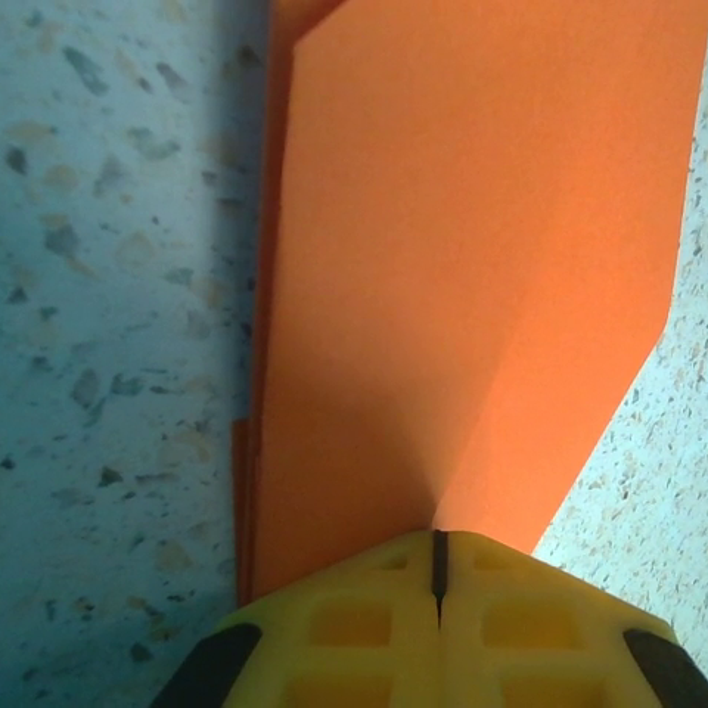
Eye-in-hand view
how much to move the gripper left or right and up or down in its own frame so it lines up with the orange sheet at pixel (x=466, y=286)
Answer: right 0.3 centimeters, up 4.5 centimeters
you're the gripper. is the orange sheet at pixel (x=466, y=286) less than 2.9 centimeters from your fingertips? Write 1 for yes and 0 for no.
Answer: 0
